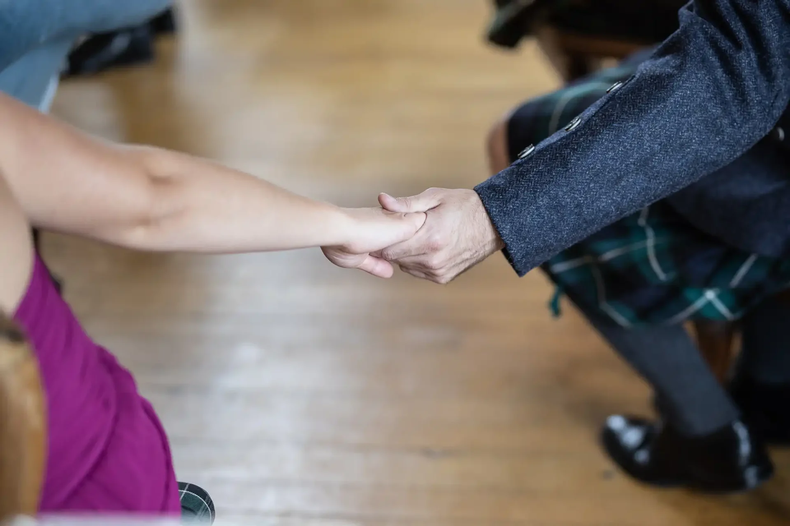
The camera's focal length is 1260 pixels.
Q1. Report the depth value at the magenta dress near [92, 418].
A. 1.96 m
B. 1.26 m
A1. B

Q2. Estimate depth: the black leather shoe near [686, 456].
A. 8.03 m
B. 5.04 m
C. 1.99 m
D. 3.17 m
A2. C

